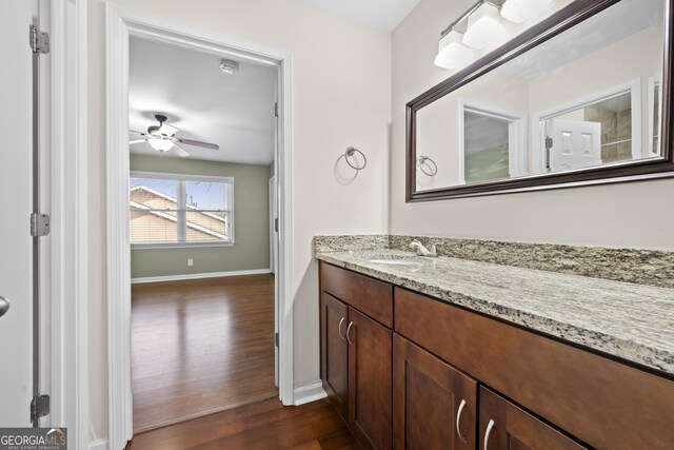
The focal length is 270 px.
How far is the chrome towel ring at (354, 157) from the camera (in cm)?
186.1
